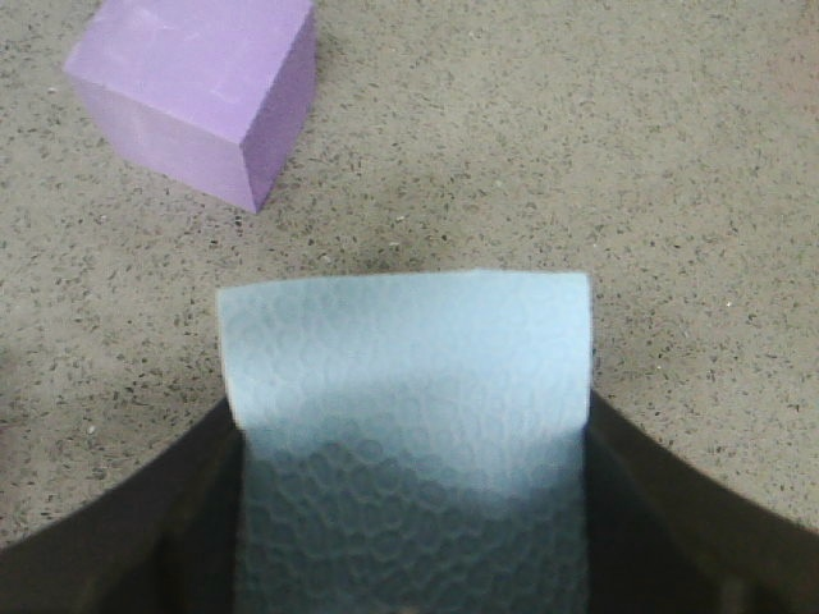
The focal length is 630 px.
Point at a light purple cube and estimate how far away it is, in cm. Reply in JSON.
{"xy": [197, 88], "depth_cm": 19.8}
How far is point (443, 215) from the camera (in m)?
0.27
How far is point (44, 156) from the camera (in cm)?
24.6
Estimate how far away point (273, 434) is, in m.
0.10
